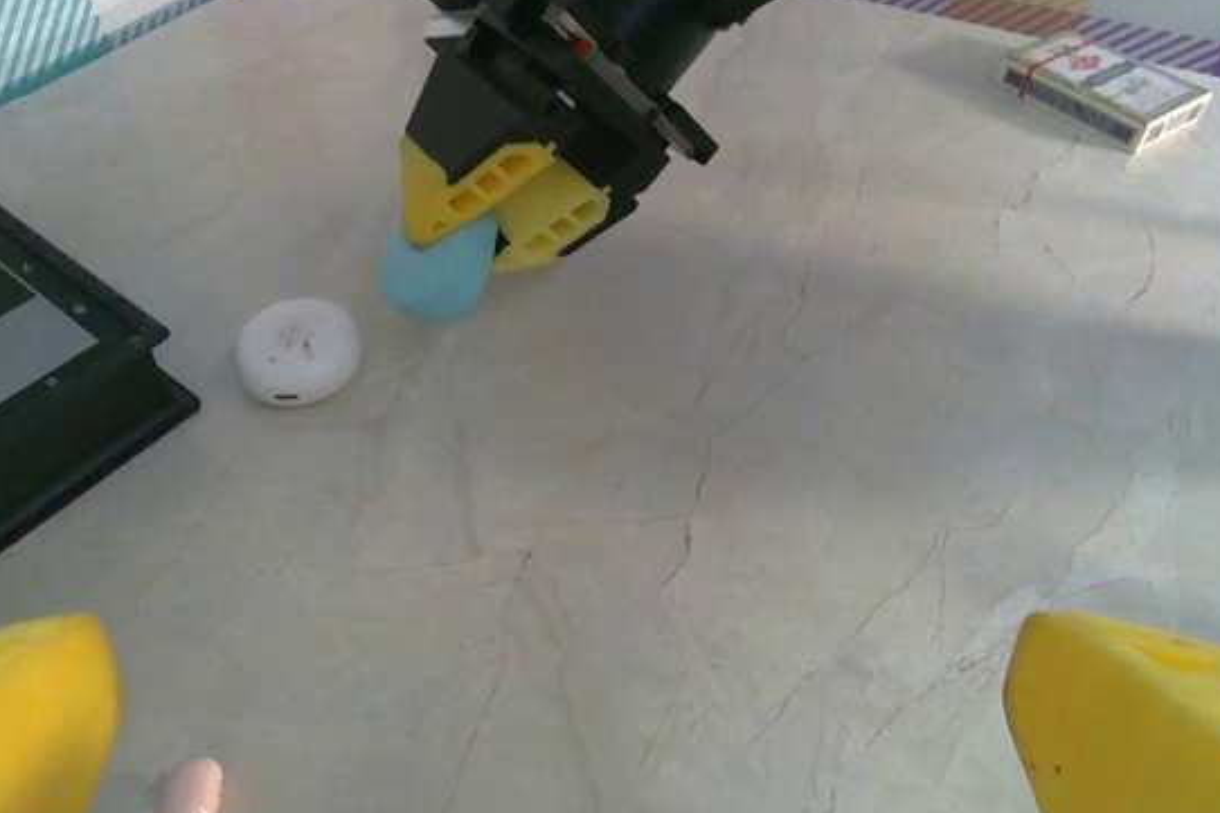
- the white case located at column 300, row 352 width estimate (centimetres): 5
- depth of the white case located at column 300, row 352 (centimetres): 34
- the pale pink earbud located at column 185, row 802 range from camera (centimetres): 23
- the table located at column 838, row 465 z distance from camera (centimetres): 32
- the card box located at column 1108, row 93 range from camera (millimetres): 469
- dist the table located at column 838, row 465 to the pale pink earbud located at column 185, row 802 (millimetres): 233
